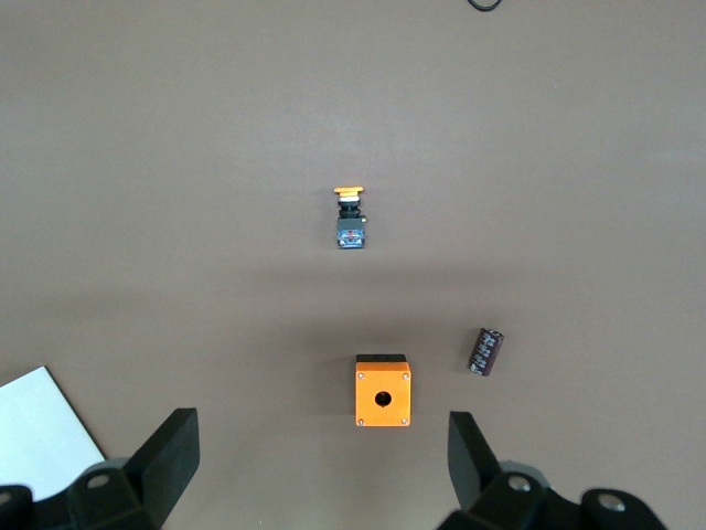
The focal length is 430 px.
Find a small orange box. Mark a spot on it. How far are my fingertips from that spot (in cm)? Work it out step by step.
Where the fingertips would meet: at (327, 422), depth ≈ 16.4 cm
Small orange box: at (383, 375), depth ≈ 55.5 cm
Forward = object depth - fingertip depth = 55.5 - 16.4 = 39.1 cm
Right of the fingertips ≈ 4.7 cm
Down from the fingertips ≈ 8.2 cm
Straight-line distance = √(forward² + right² + down²) = √(39.1² + 4.7² + 8.2²) = 40.2 cm
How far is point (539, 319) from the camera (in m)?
0.605
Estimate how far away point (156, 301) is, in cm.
60.4
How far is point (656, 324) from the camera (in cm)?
60.5
